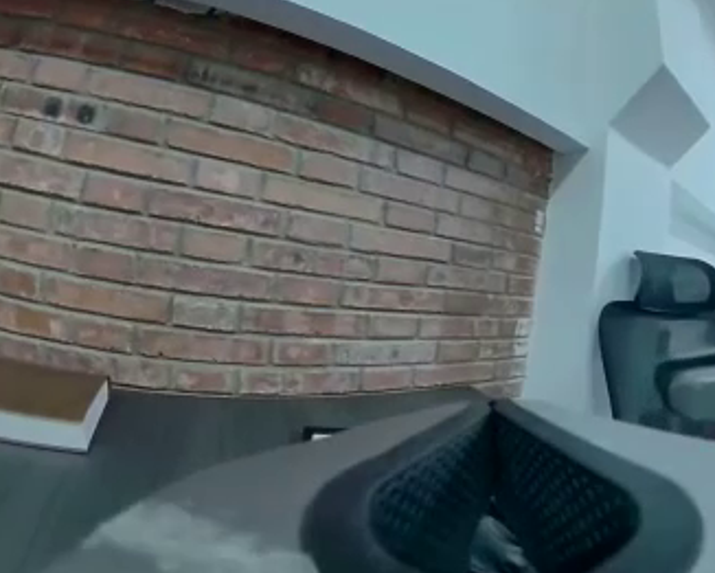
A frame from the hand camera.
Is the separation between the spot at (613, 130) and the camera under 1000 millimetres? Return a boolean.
True

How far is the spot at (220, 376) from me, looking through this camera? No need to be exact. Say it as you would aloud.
Six hundred thirty-five millimetres.

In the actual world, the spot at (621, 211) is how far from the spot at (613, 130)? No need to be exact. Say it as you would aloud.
Two hundred twenty-four millimetres.

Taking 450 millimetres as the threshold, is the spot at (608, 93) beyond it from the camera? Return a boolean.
True

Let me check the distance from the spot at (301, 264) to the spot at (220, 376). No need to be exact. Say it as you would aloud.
Two hundred fifty-four millimetres.

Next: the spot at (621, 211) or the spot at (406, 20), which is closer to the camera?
The spot at (406, 20).

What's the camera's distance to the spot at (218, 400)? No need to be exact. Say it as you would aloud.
Six hundred twenty-two millimetres.

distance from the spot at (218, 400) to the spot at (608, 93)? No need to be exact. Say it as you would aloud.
One thousand one hundred twenty-two millimetres.

